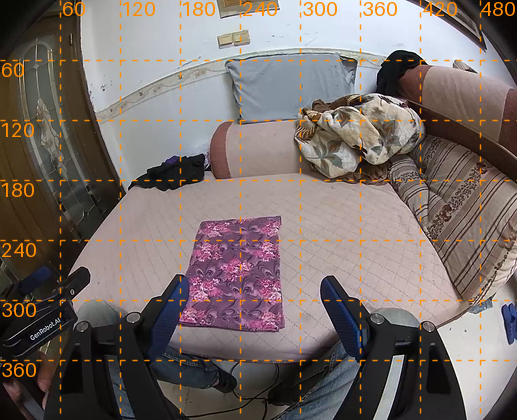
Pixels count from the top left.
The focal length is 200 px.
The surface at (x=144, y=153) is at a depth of 1110 mm.
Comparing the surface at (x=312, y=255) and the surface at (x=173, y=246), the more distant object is the surface at (x=173, y=246).
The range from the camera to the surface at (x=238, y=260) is 440 mm.
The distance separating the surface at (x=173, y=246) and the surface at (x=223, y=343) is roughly 327 mm.
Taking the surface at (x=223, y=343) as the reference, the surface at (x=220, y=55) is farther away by 426 mm.
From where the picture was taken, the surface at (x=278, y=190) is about 705 mm away.
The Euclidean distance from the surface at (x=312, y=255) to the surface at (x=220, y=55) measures 1034 mm.
